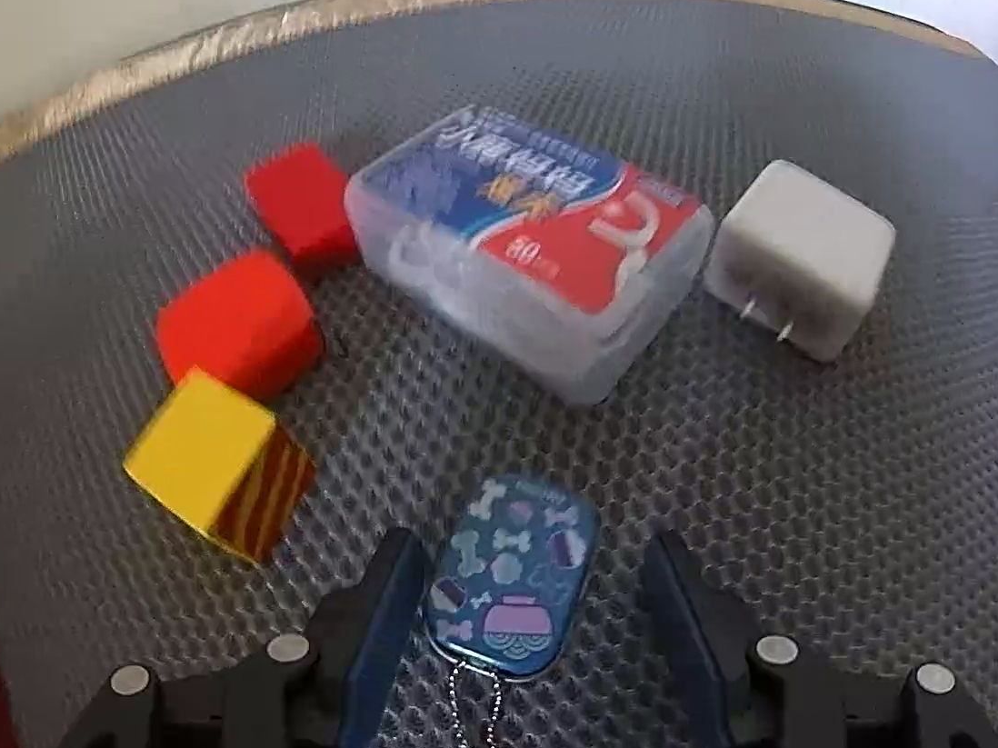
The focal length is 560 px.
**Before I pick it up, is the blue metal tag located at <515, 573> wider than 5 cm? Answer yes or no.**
No

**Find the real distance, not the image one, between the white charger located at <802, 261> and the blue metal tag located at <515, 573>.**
Best guess: 11.6 cm.

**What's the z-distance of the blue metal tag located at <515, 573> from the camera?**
Somewhere near 10.7 cm.

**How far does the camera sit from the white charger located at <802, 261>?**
14.4 cm from the camera.

